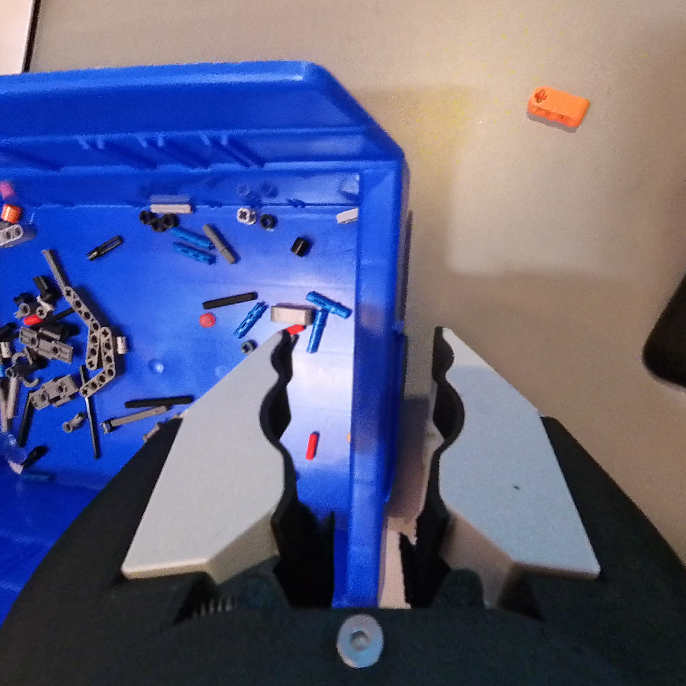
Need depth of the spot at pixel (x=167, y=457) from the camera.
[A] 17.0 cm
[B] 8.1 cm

B

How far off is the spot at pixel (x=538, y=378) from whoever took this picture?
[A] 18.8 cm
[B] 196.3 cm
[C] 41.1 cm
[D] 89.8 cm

A

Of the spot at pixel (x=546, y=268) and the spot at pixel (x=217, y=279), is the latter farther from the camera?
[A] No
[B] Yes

B

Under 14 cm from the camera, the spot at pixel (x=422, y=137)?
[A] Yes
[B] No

B

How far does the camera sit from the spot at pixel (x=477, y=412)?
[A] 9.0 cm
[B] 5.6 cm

A

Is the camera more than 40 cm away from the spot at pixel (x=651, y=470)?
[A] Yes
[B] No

B

